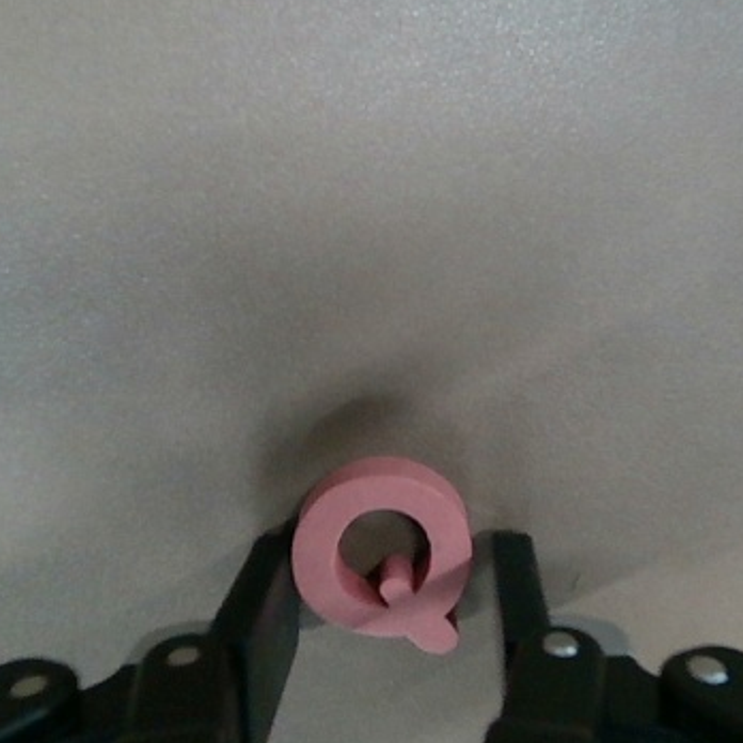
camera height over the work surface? It's 5.7 inches up.
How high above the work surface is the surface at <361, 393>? Its height is 0.0 inches.
